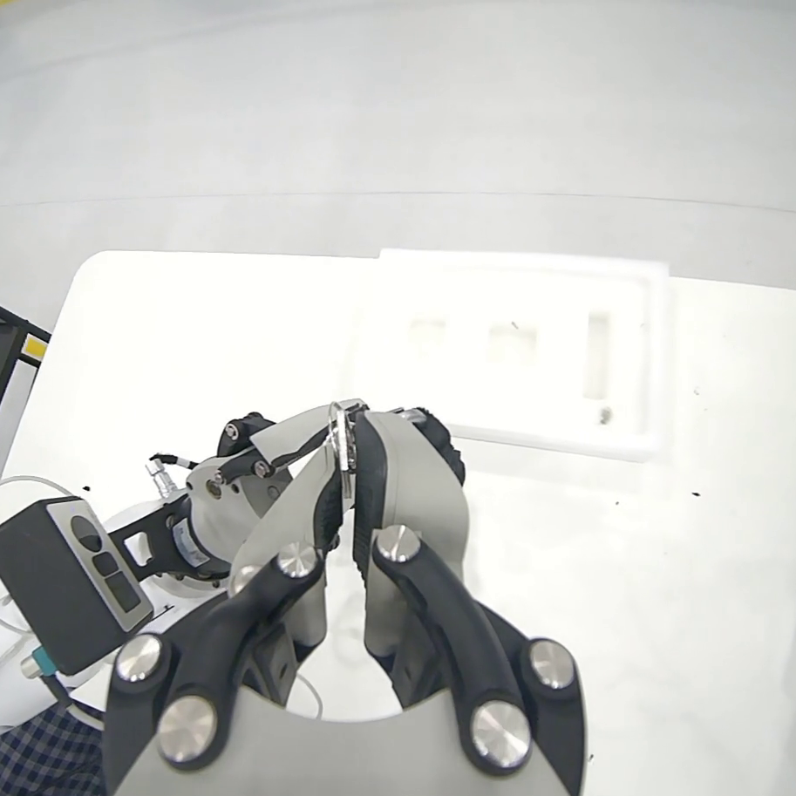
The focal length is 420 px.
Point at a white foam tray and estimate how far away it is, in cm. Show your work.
Location: (513, 280)
Edges: (372, 342), (668, 362)
Apparent span = sqrt((668 - 372)**2 + (362 - 342)**2) = 297 px
Real span ~ 30.5 cm
Distance from the camera = focal length * real span / apparent span = 420 * 30.5 / 297 = 43.1 cm
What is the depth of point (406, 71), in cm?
144.8
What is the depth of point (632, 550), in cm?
39.6
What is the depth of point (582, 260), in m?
0.425
